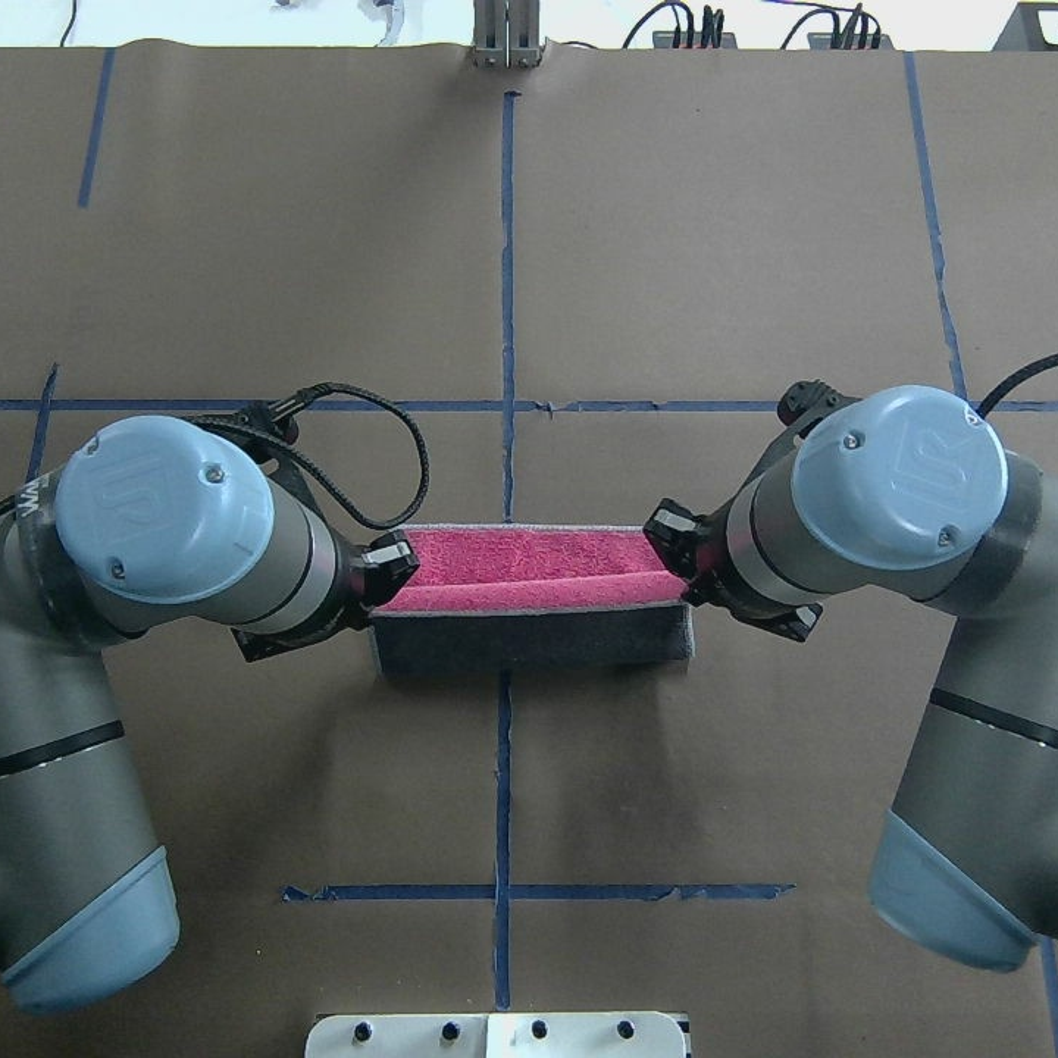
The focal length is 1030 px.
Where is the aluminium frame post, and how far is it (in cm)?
(504, 33), 99.2 cm
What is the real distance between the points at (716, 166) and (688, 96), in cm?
8.8
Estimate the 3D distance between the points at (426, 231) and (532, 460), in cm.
25.4
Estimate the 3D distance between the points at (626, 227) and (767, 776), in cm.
51.5
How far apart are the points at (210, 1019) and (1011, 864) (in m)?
0.556
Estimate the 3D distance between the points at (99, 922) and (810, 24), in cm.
116.1
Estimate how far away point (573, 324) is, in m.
0.928
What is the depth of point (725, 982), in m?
0.736
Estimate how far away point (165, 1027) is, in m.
0.719
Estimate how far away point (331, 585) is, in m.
0.564
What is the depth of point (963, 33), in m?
1.192
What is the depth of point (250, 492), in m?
0.435
